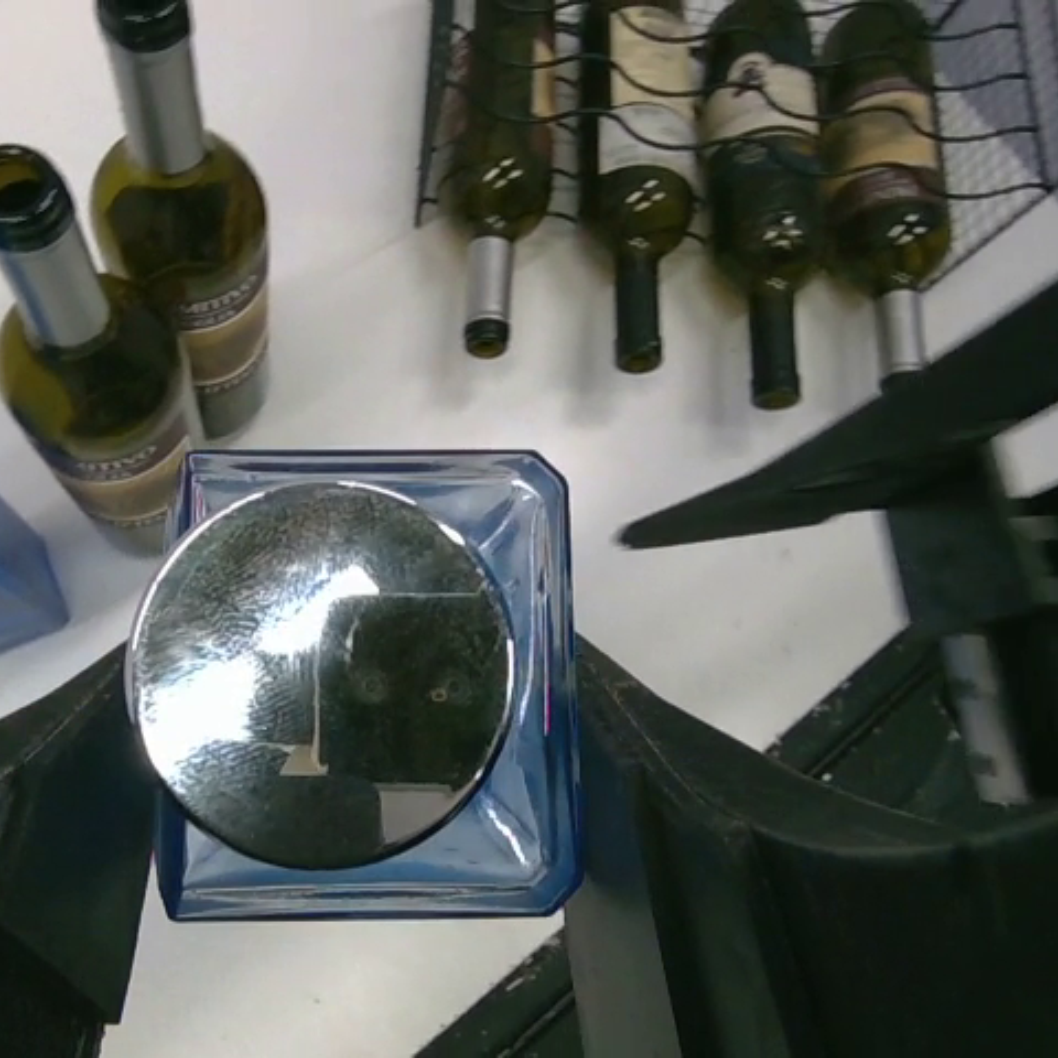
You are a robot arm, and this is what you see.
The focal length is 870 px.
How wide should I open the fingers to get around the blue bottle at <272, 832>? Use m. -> 0.06 metres, roughly.
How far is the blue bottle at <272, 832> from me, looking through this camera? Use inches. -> 4 inches from the camera.
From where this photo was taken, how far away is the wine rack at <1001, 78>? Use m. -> I'd say 0.66 metres.
